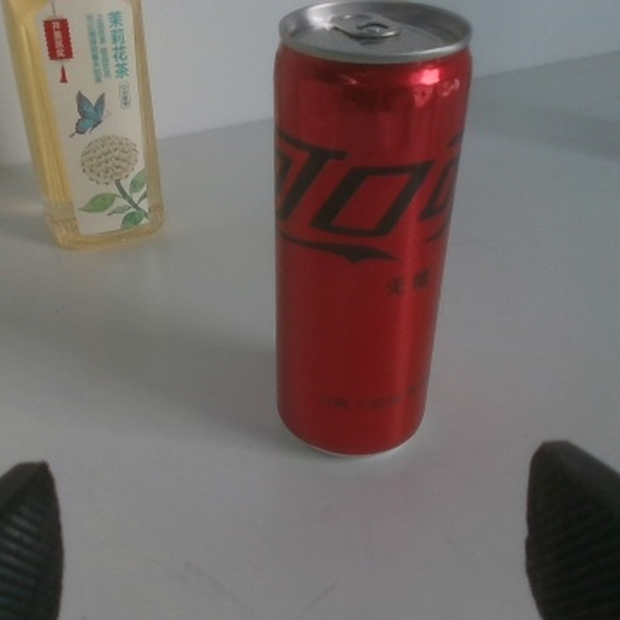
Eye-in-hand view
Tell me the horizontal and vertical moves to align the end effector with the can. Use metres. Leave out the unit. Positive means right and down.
0.025, -0.007
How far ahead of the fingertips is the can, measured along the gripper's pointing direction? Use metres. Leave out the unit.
0.120
